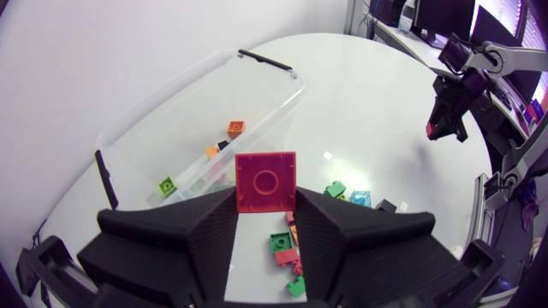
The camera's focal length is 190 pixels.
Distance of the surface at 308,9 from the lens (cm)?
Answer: 80.2 cm
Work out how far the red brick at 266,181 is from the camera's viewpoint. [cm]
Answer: 10.0 cm
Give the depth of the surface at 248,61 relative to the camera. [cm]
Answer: 29.8 cm
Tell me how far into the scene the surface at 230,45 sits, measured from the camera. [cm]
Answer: 61.9 cm
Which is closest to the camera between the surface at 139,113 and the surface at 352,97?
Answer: the surface at 139,113
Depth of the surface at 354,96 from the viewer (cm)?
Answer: 48.7 cm
